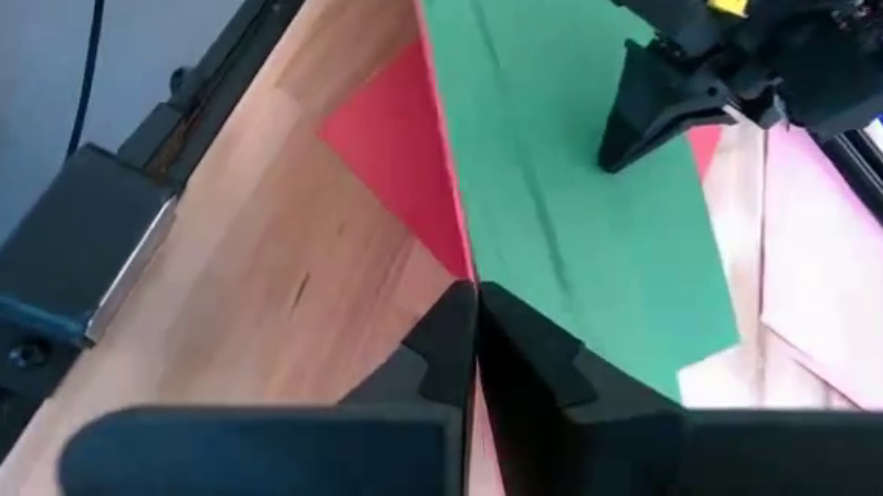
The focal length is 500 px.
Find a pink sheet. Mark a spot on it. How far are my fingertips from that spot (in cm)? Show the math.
Where the fingertips would meet: pixel (483, 307), depth ~ 10.9 cm
Pink sheet: pixel (830, 310), depth ~ 47.6 cm
Ahead = object depth - fingertip depth = 47.6 - 10.9 = 36.7 cm
Right of the fingertips ~ 37.3 cm
Down from the fingertips ~ 6.7 cm
Distance = sqrt(ahead**2 + right**2 + down**2) = sqrt(36.7**2 + 37.3**2 + 6.7**2) = 52.8 cm
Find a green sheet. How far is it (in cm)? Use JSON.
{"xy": [593, 241], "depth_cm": 31.2}
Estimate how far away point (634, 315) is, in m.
0.32
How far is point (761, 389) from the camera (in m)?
0.38
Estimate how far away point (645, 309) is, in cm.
32.5
